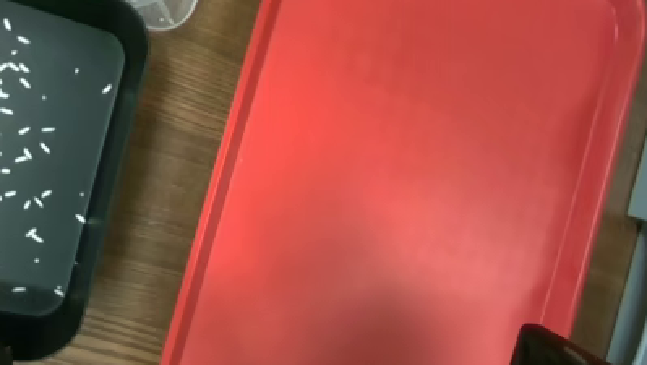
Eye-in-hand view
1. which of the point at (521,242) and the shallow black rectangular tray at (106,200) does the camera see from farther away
point at (521,242)
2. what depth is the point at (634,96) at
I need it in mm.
453
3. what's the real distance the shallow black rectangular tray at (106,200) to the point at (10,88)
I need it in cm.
7.8
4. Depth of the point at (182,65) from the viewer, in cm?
30.2
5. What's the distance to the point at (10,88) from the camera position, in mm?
261
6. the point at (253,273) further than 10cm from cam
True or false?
true
